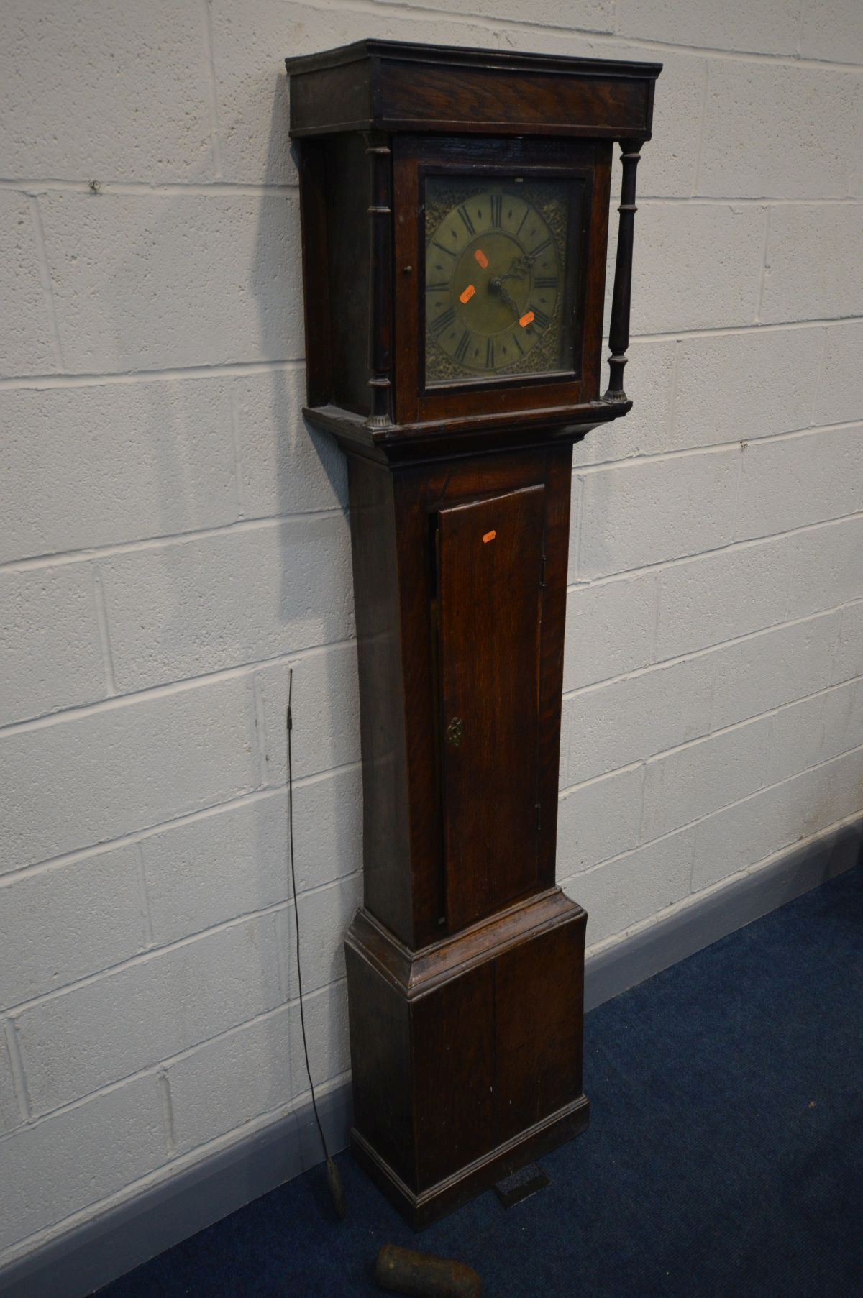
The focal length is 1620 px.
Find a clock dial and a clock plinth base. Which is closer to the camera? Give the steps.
Clock dial: pixel (495, 278), depth ≈ 223.3 cm
Clock plinth base: pixel (464, 1051), depth ≈ 268.0 cm
Depths: 223.3 < 268.0
Closer to the camera: clock dial
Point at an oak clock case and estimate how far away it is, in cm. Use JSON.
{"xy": [459, 559], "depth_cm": 238.8}
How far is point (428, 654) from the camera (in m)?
2.433
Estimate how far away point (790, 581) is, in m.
3.229
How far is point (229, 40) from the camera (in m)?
2.183
